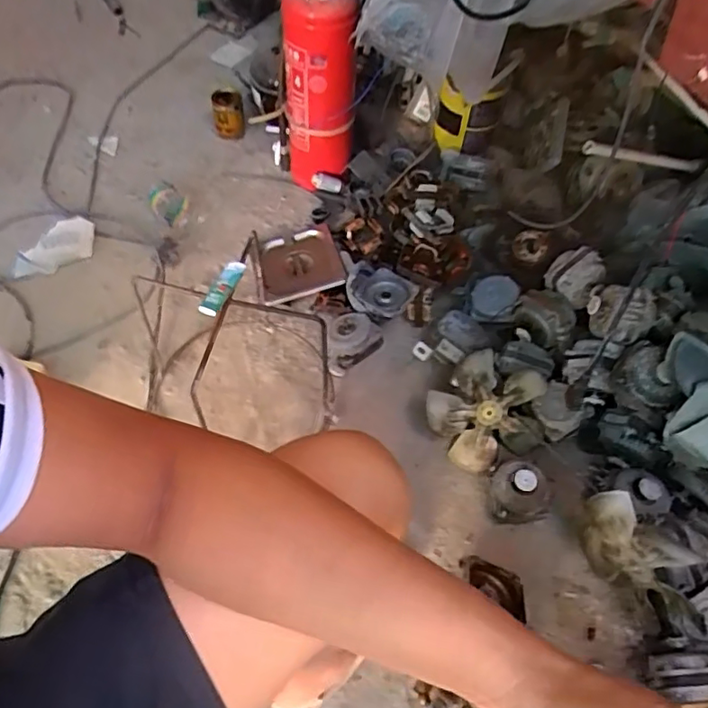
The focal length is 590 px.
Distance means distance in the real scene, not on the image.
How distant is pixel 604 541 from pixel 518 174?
711 millimetres

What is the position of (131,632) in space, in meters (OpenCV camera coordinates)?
(-0.132, 0.166, 0.351)

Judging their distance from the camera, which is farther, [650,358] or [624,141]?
[624,141]

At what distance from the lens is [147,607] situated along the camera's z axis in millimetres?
355

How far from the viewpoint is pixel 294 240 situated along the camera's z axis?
111.8cm

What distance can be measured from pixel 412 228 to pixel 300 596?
0.806m

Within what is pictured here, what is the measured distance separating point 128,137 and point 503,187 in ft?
2.545

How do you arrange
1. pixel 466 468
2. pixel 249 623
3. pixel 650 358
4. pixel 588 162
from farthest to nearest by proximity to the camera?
pixel 588 162 → pixel 466 468 → pixel 650 358 → pixel 249 623

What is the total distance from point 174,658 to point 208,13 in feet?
5.029

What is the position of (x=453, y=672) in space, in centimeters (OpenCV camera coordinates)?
(4.8, 15.2, 28.2)

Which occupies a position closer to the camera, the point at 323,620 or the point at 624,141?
the point at 323,620

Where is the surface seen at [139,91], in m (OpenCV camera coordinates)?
(-0.450, -0.551, 1.238)

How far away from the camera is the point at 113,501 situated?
29.4cm

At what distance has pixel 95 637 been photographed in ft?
1.162

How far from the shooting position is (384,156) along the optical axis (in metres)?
1.257

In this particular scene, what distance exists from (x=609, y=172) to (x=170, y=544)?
3.392 ft

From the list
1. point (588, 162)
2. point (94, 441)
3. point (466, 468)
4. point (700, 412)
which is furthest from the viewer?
point (588, 162)

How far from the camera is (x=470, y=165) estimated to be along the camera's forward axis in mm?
1153

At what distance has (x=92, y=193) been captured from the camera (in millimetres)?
1171

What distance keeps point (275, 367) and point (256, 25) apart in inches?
35.17

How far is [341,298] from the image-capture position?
3.349ft

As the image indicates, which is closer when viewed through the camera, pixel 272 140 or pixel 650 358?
pixel 650 358

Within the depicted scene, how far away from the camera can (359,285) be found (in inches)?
39.76
